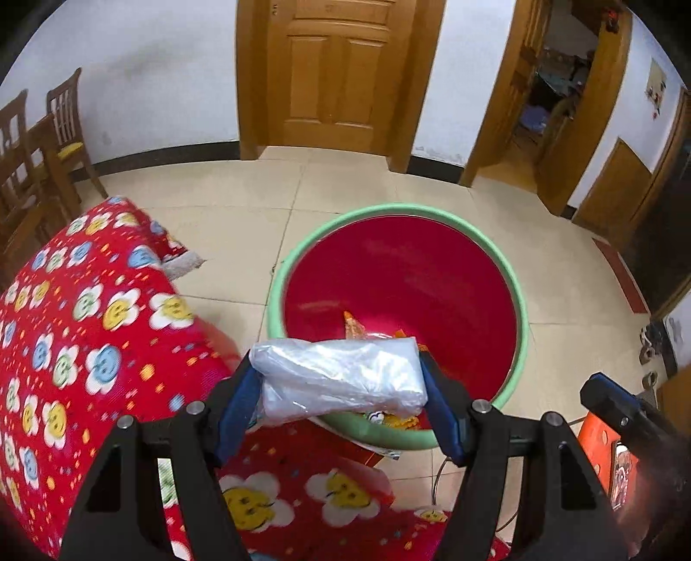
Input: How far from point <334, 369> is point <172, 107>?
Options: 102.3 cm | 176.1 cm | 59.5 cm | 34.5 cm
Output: 176.1 cm
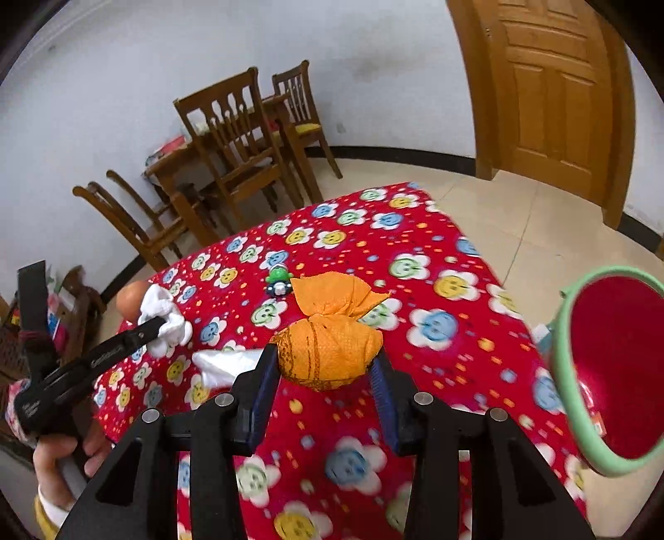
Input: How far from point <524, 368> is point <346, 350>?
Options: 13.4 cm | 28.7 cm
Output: 13.4 cm
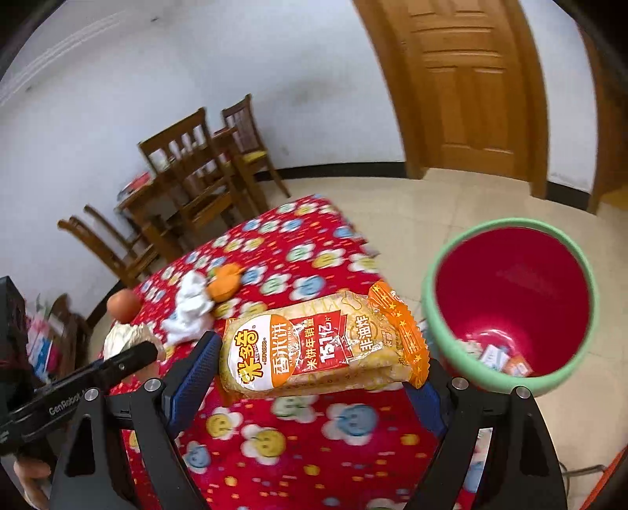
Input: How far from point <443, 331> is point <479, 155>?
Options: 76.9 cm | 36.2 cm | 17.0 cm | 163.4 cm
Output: 163.4 cm
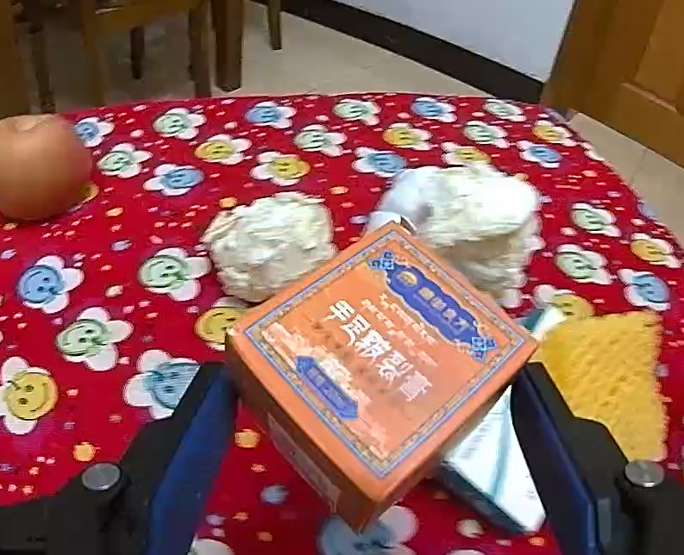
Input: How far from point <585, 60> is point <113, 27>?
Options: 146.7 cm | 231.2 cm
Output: 146.7 cm
